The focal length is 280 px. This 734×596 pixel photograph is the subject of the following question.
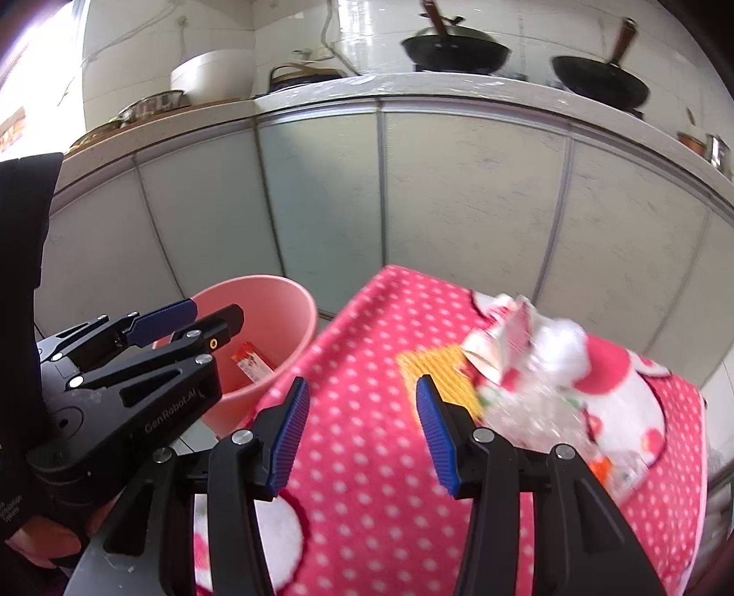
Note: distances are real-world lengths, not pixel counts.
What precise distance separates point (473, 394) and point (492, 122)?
485 mm

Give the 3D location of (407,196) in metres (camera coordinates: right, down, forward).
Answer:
(0.089, -0.226, 0.599)

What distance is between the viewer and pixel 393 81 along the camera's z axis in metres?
0.440

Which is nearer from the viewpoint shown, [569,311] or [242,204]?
[569,311]

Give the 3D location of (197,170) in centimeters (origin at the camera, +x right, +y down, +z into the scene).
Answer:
(-39.9, -30.8, 54.0)

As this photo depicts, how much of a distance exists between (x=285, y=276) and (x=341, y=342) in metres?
0.736

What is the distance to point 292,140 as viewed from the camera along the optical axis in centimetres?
63.1

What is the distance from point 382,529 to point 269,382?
16.0cm

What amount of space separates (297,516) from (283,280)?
0.291 meters

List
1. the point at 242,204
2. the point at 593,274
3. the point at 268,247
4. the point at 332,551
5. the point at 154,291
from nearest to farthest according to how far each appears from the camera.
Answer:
the point at 332,551 → the point at 593,274 → the point at 154,291 → the point at 242,204 → the point at 268,247

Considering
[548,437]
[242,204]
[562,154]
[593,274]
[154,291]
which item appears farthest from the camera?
[242,204]

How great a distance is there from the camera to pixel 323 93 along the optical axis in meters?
0.510

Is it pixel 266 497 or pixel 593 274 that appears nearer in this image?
pixel 266 497

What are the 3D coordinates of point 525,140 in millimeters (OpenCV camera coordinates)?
(294, -299, 411)

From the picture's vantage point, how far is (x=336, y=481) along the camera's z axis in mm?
173

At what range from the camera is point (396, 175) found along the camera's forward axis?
1.899ft

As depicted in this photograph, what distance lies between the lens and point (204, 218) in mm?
603

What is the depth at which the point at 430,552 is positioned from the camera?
0.125 m

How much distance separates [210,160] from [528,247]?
0.762 m

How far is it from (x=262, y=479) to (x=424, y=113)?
1.970 ft

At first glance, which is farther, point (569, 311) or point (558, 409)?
point (569, 311)

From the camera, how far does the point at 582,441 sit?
0.453 feet

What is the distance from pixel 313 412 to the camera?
0.221m
